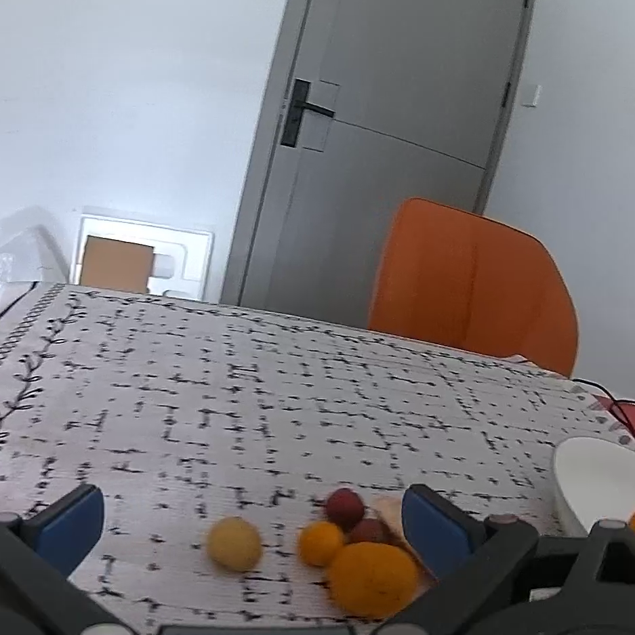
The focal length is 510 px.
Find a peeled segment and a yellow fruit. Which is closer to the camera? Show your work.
Peeled segment: at (387, 506), depth ≈ 27.0 cm
Yellow fruit: at (235, 543), depth ≈ 23.3 cm
Comparison: 23.3 < 27.0
Answer: yellow fruit
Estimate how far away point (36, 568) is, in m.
0.07
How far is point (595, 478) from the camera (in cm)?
35.1
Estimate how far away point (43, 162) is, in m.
1.54
